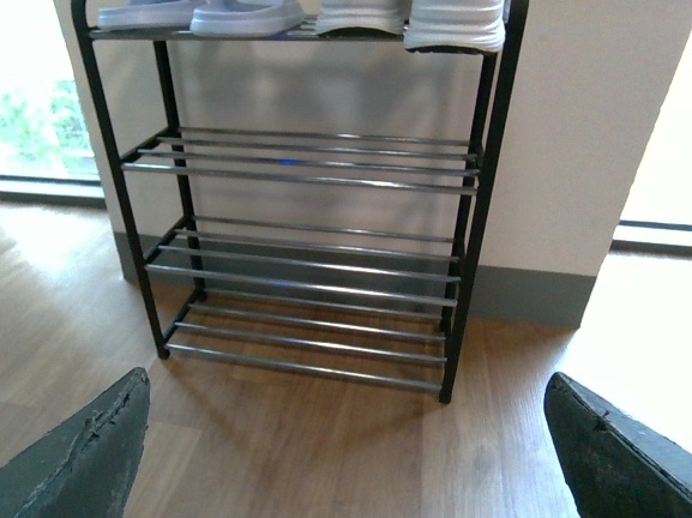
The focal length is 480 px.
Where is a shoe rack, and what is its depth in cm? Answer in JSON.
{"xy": [360, 323], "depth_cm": 95.0}
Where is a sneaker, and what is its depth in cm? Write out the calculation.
Location: (453, 14)
Endpoints: (411, 16), (503, 18)
Apparent size = sqrt((503 - 411)**2 + (18 - 16)**2) = 92 px
Physical size ~ 8.4 cm
Depth = focal length * physical size / apparent size = 480 * 8.4 / 92 = 43.8 cm
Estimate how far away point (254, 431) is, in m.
0.754
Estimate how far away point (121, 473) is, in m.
0.086
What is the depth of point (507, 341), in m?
0.903
